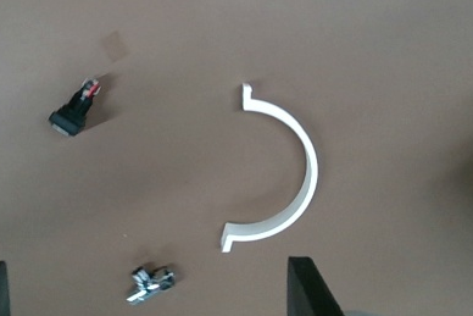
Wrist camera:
Input: Robot, how far forward along the tool axis is the small black switch @ x=73, y=112 from your fingertips?
a: 13 in
b: 9 in
Output: a
Input: lateral delta fingertips to the small black switch @ x=73, y=112
a: 4 in left
b: 4 in right
Output: a
